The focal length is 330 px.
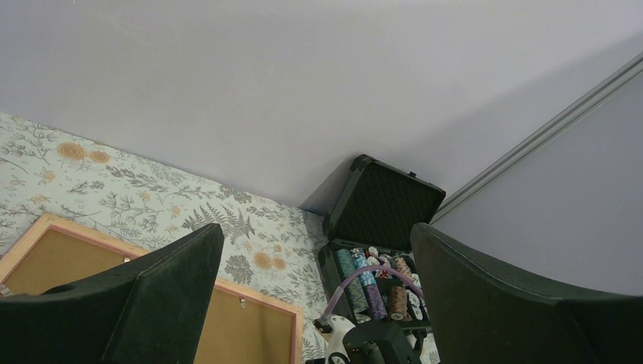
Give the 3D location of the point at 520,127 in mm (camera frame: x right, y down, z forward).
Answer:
(501, -148, 820)

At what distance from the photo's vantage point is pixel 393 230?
0.868m

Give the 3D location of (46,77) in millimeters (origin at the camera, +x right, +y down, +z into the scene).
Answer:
(-423, -165, 493)

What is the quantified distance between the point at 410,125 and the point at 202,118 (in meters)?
0.440

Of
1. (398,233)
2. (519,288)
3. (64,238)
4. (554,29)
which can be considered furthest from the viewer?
(398,233)

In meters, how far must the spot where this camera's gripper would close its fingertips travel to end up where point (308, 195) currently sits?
0.684

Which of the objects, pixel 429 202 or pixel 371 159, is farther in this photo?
pixel 429 202

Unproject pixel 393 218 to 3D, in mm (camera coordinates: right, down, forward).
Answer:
(181, 84, 844)

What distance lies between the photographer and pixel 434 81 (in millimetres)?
657

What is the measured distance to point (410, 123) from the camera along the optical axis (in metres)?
0.730

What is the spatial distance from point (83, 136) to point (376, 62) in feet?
1.786

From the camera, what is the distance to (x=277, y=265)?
2.232 feet

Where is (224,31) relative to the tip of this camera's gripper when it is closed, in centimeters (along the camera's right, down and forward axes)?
(-14.9, -25.6, 34.9)

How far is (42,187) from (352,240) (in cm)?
60.1

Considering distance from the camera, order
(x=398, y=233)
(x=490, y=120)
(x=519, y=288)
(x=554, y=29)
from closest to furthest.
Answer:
(x=519, y=288) < (x=554, y=29) < (x=490, y=120) < (x=398, y=233)

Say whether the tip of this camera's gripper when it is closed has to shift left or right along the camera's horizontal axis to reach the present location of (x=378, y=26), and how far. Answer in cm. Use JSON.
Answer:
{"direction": "right", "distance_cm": 9.6}

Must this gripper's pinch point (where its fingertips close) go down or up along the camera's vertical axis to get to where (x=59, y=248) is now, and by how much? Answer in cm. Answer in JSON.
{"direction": "down", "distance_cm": 6.7}

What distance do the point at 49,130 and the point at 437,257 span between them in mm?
677

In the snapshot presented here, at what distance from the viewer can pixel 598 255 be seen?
699mm

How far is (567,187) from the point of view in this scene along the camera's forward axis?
0.778m

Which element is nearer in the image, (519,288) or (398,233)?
(519,288)

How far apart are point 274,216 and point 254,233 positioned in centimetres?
8.7

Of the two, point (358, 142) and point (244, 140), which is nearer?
point (244, 140)

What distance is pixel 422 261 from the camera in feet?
0.435

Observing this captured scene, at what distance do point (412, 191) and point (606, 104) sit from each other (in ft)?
1.633

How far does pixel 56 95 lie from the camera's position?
51.6cm

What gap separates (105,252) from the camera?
0.470 m
